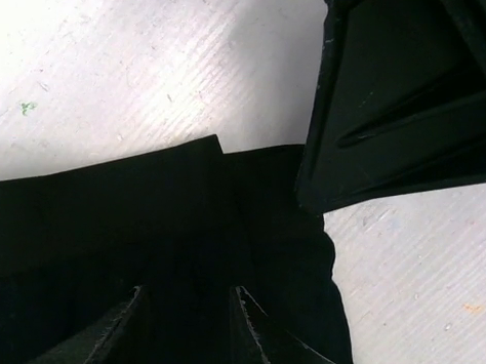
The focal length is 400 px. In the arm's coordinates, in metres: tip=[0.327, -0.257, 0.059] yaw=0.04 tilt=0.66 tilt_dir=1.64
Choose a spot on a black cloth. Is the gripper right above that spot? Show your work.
Black cloth: at (32, 256)
Spot straight below the gripper: (195, 264)
Offset right in the image ≈ -0.071 m
Offset up in the image ≈ 0.005 m
Image right, in the arm's axes = (cos(yaw), sin(yaw)) = (cos(0.04), sin(0.04)) = (0.999, 0.040)
Image up, in the arm's axes = (-sin(yaw), cos(yaw)) = (-0.040, 0.999)
Move = offset right × image right + offset up × image up = -0.071 × (0.999, 0.040) + 0.005 × (-0.040, 0.999) = (-0.071, 0.002) m
New position = tip + move = (0.327, -0.257) + (-0.071, 0.002) = (0.256, -0.255) m
Length of the move = √((-0.071)² + 0.002²) = 0.071 m
Lined up (within 0.02 m)? 0.071 ≥ 0.02, so no
